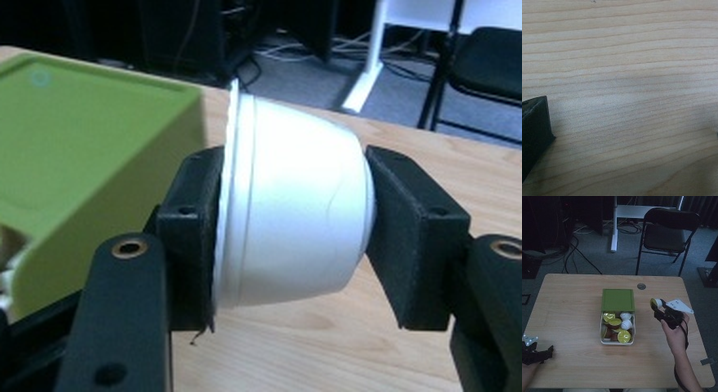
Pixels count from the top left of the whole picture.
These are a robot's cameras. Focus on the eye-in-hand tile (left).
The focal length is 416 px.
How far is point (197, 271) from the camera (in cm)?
7.3
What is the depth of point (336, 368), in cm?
23.4
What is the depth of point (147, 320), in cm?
5.3
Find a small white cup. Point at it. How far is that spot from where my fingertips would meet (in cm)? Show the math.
Where the fingertips would meet: pixel (285, 187), depth ≈ 11.2 cm
Small white cup: pixel (288, 208), depth ≈ 7.9 cm
Ahead = object depth - fingertip depth = 7.9 - 11.2 = -3.3 cm
Right of the fingertips ≈ -0.2 cm
Down from the fingertips ≈ 0.2 cm
Straight-line distance = √(ahead² + right² + down²) = √((-3.3)² + (-0.2)² + 0.2²) = 3.3 cm
